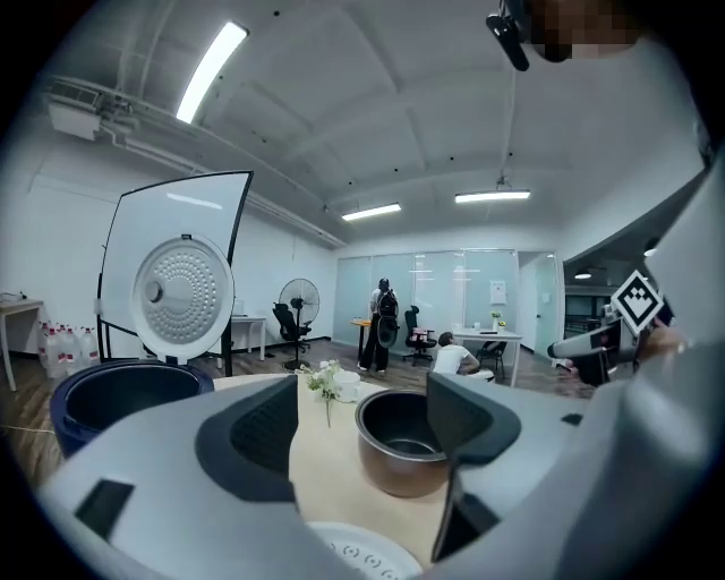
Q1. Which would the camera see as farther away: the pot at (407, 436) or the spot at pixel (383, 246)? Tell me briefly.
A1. The spot at pixel (383, 246).

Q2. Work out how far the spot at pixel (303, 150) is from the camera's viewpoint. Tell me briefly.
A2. 2.46 m, roughly.

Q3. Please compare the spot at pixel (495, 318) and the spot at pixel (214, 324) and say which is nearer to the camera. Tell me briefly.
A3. Looks like the spot at pixel (214, 324).

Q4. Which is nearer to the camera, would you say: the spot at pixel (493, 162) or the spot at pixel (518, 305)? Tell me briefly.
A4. The spot at pixel (493, 162), I think.

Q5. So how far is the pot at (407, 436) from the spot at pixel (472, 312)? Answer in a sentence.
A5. It comes to 3.42 m.

